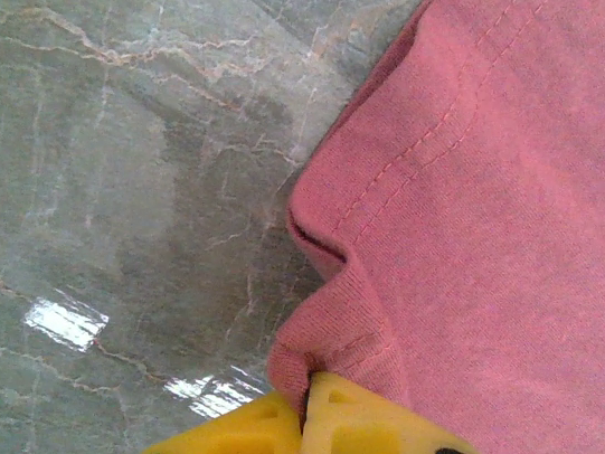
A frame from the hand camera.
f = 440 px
Q: Guess how far the surface at (246, 197) is from the lens. Use cm.
A: approx. 10.4 centimetres
Q: Guess how far the surface at (242, 434) is from the lens. Use cm.
A: approx. 7.0 centimetres
Q: Guess how far the surface at (350, 192) is from the lens. Use cm.
A: approx. 10.5 centimetres
